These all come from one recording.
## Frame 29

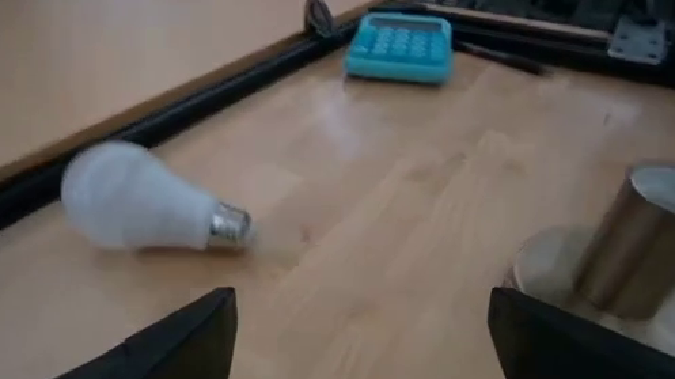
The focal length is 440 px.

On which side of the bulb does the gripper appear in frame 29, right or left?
Right.
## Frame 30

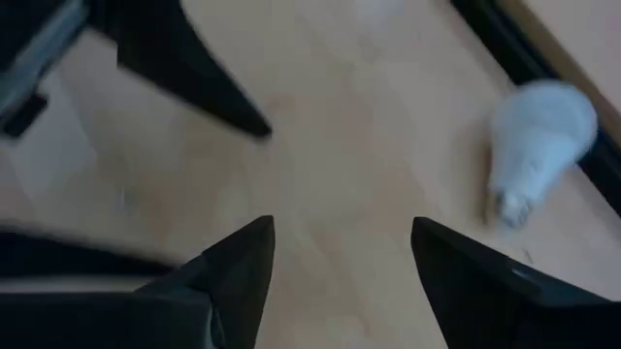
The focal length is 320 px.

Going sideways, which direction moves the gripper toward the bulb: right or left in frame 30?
Right.
